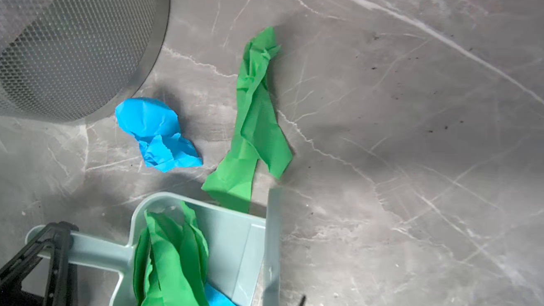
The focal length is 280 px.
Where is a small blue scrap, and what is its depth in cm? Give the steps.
Location: (145, 116)
Edge pixels: (139, 146), (179, 124)
Apparent size = √((179 - 139)² + (146 - 124)²) = 46 px
Actual size ≈ 3.8 cm
Depth = focal length · actual size / apparent size = 280 · 3.8 / 46 = 23.1 cm
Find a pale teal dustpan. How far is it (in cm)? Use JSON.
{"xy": [234, 232], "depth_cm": 23.6}
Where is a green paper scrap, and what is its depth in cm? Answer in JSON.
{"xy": [170, 259], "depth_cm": 21.0}
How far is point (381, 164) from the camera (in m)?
0.208
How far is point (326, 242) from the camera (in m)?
0.215
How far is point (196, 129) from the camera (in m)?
0.252
